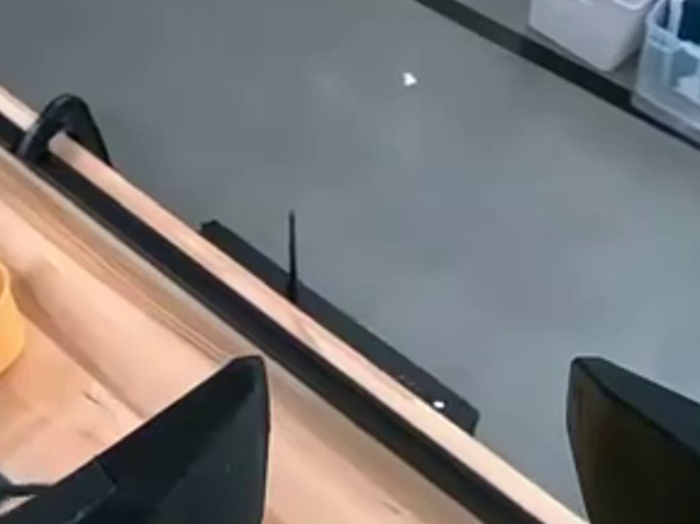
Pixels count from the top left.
camera depth of the point at 428,115 ... 192 cm.
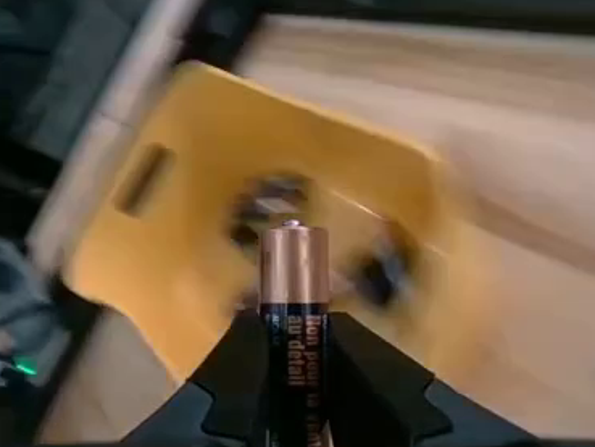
camera depth of the point at 144,246 ... 32 cm.
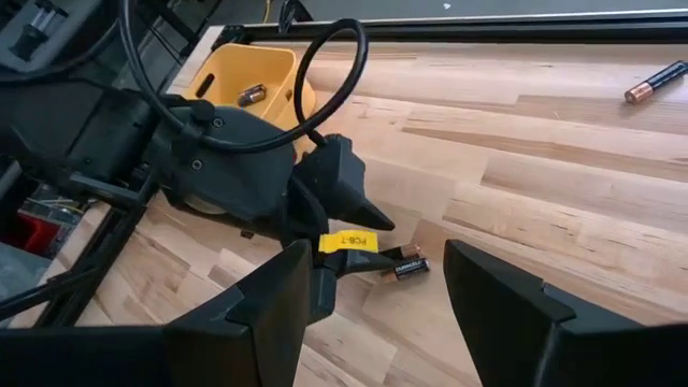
camera depth of the point at 445,100 ... 42 cm.
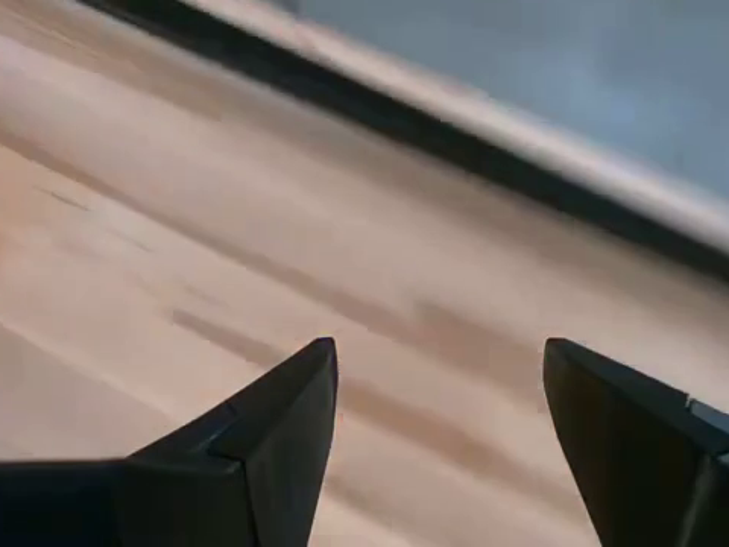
camera depth of the point at 46,53 ... 31 cm.
